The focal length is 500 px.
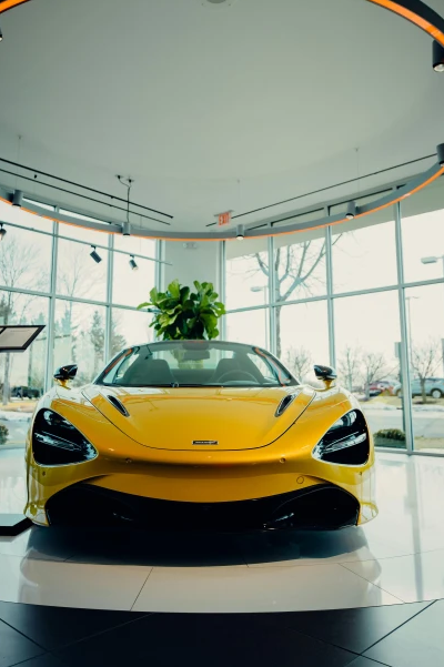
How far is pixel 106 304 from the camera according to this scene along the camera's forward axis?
974 cm

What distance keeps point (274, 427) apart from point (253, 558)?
0.59 metres

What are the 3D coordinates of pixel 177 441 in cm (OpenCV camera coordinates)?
(-18, 43, 201)

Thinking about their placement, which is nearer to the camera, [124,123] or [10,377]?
[124,123]

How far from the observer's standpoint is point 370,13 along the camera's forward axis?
169 inches

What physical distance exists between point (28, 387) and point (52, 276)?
6.60 ft

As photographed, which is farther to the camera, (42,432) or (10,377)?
(10,377)

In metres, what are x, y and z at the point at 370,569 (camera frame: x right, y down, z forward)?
(0.61, 0.98, 2.14)

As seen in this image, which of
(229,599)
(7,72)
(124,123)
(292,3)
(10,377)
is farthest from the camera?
(10,377)

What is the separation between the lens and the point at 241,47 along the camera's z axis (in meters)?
4.68

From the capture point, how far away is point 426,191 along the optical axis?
318 inches

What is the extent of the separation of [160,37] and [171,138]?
74.5 inches

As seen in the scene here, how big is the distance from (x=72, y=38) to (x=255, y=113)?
2.25 meters

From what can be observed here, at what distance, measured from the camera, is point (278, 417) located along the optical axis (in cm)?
222

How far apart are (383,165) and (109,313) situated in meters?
5.58

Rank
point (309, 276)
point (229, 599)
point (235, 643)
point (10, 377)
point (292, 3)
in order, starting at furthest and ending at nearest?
point (309, 276), point (10, 377), point (292, 3), point (229, 599), point (235, 643)

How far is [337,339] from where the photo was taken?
8923 mm

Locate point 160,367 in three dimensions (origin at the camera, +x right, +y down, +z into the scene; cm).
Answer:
(-38, 21, 308)

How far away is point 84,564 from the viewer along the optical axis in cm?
209

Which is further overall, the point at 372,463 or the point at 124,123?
the point at 124,123

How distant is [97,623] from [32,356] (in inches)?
294

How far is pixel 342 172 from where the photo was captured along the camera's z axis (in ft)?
25.2

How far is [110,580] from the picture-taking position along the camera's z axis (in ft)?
6.27
